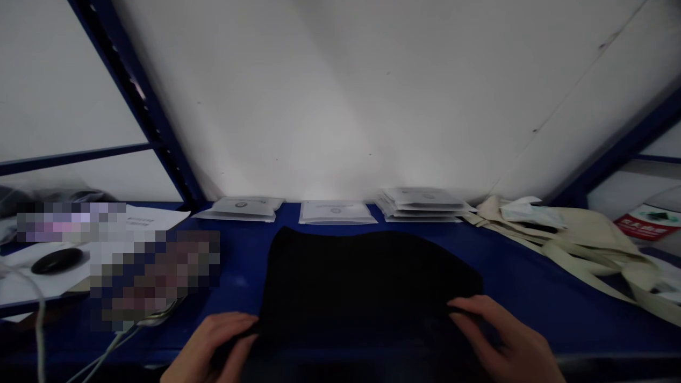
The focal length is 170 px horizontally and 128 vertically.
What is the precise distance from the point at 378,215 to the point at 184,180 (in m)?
0.56

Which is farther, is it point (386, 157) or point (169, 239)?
point (386, 157)

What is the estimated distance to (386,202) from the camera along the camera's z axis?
0.51 m

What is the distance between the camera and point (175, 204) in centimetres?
46.2

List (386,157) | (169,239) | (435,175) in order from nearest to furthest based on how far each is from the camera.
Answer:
1. (169,239)
2. (386,157)
3. (435,175)

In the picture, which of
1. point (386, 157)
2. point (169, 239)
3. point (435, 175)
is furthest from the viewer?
point (435, 175)

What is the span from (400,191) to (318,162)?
0.26 meters

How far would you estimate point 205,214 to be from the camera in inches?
15.26

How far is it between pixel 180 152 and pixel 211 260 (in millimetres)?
363

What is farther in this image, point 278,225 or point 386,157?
point 386,157

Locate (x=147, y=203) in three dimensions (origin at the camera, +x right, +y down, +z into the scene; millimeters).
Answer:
(-617, 52, 469)

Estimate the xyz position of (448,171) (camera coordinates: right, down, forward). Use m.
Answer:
(0.323, -0.080, 0.561)

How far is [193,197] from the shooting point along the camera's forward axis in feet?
1.52

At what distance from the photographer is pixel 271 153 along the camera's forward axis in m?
0.43

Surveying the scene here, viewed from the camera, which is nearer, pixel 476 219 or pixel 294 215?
pixel 294 215

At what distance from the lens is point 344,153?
454mm

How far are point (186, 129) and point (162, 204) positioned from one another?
1.083 ft

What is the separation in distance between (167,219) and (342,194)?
1.608 feet

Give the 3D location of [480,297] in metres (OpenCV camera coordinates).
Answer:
(0.164, 0.167, 0.223)

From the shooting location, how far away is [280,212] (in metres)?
0.44

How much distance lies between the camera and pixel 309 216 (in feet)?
1.46

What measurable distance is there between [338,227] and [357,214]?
0.292 feet

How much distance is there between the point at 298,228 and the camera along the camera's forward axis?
1.264 feet
